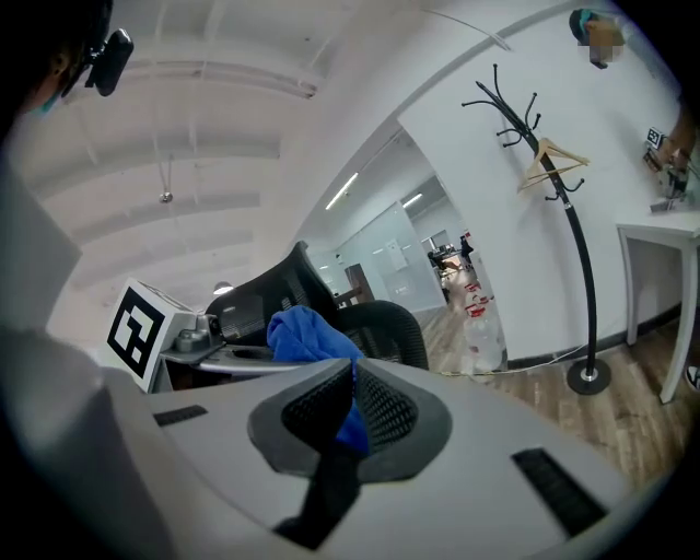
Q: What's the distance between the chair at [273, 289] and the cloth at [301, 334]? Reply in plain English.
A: The distance of the chair at [273, 289] from the cloth at [301, 334] is about 19.9 centimetres.
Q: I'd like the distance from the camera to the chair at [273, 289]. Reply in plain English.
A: The depth of the chair at [273, 289] is 31.1 centimetres.
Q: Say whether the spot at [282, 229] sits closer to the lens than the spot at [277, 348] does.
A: no
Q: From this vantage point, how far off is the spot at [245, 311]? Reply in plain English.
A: Seen from the camera, the spot at [245, 311] lies at a depth of 32.2 centimetres.
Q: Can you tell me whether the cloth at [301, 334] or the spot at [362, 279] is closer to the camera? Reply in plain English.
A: The cloth at [301, 334] and the spot at [362, 279] differ in depth, and the closer of them is the cloth at [301, 334].
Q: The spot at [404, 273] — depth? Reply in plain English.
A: The spot at [404, 273] lies at roughly 347.3 centimetres from the camera.
